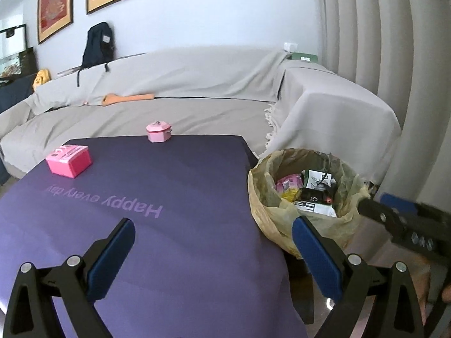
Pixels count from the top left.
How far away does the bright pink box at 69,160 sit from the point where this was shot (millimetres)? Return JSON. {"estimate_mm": 334}
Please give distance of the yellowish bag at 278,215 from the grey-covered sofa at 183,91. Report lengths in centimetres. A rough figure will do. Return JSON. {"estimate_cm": 93}
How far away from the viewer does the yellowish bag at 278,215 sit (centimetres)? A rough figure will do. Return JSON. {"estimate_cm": 26}
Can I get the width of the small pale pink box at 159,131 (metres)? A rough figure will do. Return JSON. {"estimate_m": 0.07}
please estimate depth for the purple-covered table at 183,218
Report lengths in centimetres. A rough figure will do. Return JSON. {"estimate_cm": 26}
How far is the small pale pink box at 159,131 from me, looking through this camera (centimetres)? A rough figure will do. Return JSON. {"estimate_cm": 48}
